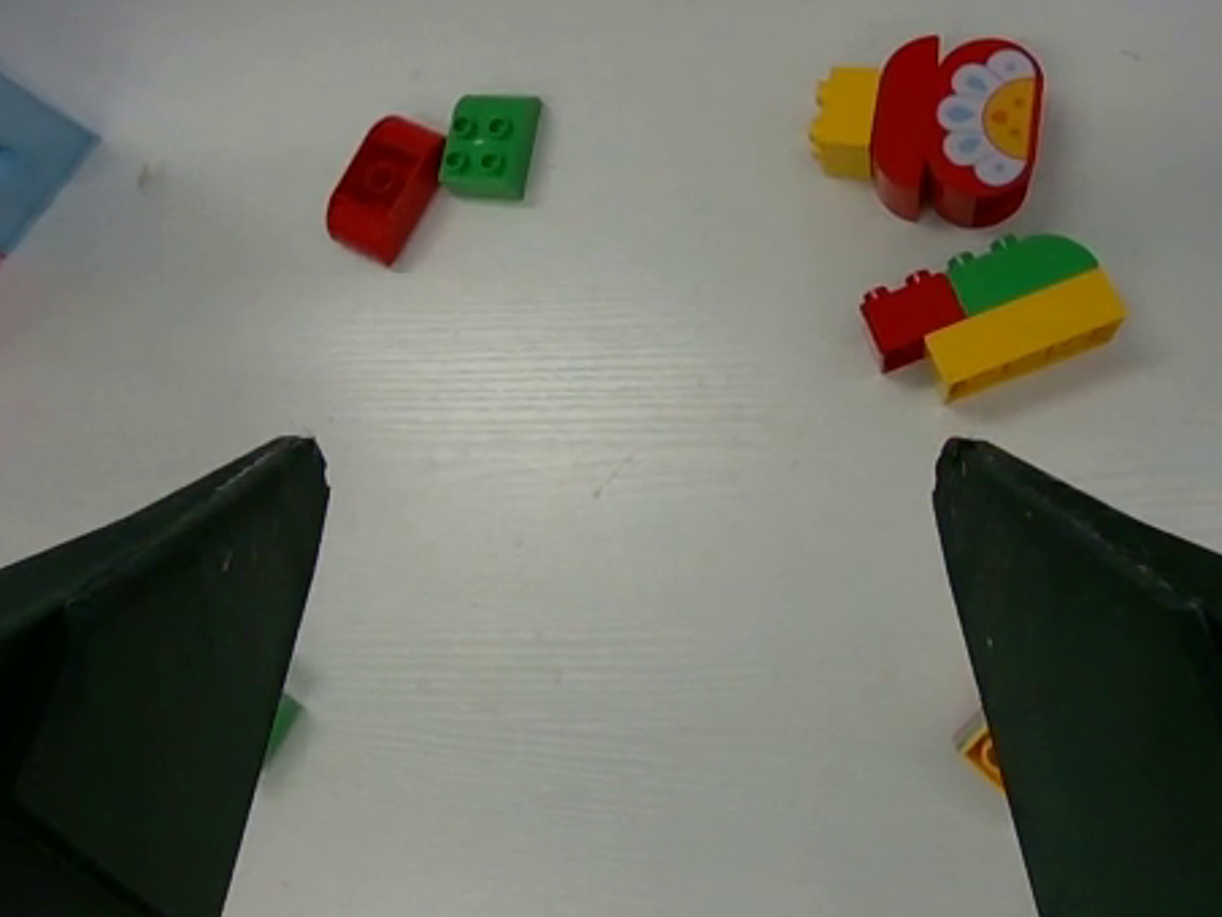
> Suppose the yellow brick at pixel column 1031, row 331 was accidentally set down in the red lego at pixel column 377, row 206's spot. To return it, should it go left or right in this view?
right
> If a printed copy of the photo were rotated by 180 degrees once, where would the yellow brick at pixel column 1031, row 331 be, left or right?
left
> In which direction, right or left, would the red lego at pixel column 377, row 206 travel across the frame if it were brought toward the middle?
right
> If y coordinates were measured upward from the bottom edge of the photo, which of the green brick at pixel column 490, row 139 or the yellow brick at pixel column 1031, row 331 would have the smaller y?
the yellow brick
